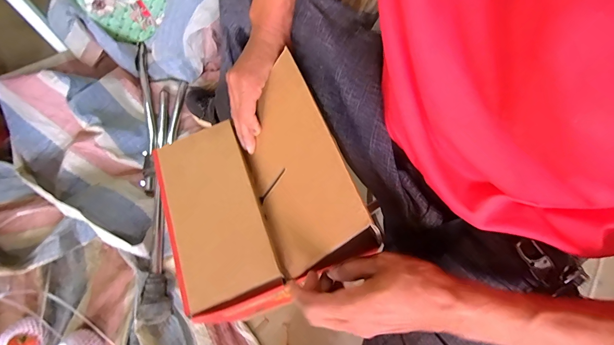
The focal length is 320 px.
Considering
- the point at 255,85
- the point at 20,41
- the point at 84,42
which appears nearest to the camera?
the point at 255,85

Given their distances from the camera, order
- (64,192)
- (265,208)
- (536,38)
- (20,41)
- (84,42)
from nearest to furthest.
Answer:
1. (536,38)
2. (265,208)
3. (64,192)
4. (84,42)
5. (20,41)

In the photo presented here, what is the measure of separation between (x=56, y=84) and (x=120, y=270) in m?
0.460

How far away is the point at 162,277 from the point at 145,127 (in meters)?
0.390

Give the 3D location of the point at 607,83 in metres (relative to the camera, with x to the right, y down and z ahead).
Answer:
(0.132, -0.039, 0.140)

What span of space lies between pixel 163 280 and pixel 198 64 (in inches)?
22.73

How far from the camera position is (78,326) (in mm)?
626

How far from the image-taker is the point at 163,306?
633 millimetres

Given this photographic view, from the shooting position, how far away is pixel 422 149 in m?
0.294

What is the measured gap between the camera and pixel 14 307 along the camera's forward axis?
2.190 ft

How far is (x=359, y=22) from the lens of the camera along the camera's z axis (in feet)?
1.484

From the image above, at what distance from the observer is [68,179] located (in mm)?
733

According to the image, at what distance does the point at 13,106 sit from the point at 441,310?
97.2cm

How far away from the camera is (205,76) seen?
921 mm

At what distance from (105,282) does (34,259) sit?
0.137 m

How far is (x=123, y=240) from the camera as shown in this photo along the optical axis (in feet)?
2.115

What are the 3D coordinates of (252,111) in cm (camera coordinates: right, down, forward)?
(-7.1, -7.9, 41.0)

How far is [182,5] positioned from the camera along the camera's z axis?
0.713m

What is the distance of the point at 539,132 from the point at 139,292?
0.723 meters

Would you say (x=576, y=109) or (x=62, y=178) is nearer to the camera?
(x=576, y=109)

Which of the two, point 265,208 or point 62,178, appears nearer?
point 265,208

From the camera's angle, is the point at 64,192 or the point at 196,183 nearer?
the point at 196,183

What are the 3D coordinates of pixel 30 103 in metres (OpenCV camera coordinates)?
(-0.638, -0.159, 0.738)
